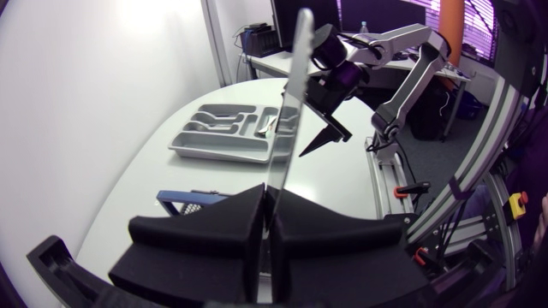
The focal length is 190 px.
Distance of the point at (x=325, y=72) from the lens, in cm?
roughly 31.1 centimeters
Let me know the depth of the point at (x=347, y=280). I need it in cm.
roughly 3.1 centimeters
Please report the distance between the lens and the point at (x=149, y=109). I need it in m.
roughly 0.794 meters
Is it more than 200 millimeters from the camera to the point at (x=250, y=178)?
yes
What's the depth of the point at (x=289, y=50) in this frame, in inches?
roughly 56.7 inches
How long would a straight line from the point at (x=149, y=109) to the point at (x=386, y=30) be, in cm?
roughly 193.1 centimeters
